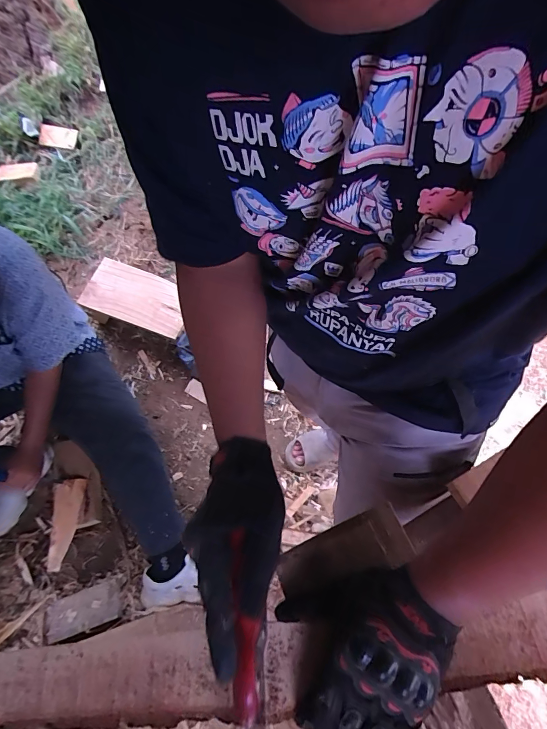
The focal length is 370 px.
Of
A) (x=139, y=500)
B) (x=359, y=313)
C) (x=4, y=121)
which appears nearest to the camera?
(x=359, y=313)

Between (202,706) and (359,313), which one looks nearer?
(359,313)

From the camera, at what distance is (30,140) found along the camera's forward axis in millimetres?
1442

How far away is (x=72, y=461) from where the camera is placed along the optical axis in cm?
111.1

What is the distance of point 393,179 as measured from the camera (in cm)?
19.0

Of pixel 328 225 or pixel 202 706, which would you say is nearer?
pixel 328 225

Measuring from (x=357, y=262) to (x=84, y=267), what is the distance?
1.34 m

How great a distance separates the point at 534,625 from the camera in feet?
1.12

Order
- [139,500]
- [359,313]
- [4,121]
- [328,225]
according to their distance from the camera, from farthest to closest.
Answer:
[4,121]
[139,500]
[359,313]
[328,225]

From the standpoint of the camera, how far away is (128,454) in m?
0.98

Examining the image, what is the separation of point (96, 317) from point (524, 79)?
1.38 m

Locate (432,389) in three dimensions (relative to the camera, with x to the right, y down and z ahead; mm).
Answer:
(187, 30, 430)

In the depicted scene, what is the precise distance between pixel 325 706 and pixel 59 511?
95.8 cm

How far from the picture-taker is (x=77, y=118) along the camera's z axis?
4.872 feet

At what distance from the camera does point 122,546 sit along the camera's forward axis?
104.2 centimetres

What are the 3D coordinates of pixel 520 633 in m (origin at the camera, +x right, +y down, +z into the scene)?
(0.230, 0.252, 0.341)

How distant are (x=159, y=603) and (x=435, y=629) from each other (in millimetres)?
825

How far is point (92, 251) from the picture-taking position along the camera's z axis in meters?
1.35

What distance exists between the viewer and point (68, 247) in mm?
1338

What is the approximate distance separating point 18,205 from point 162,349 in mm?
766

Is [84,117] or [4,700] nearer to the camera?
[4,700]

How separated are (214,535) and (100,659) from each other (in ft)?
0.72

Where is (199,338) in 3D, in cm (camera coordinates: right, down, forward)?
(-8.3, -2.9, 41.0)
